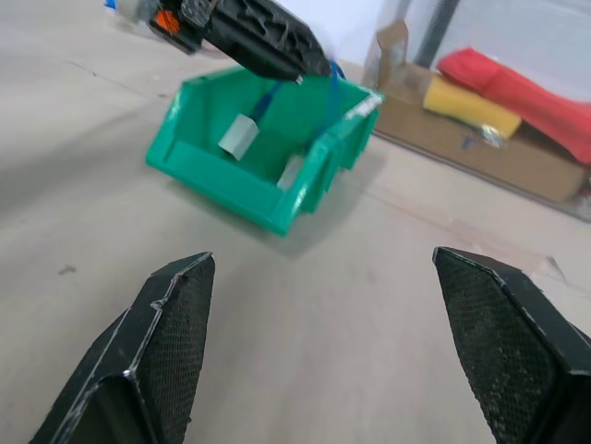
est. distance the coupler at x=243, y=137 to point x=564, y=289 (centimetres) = 28.8
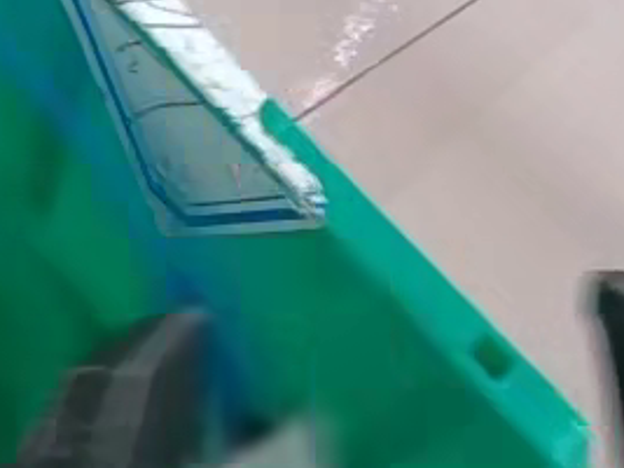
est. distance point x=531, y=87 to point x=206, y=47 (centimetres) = 19.9
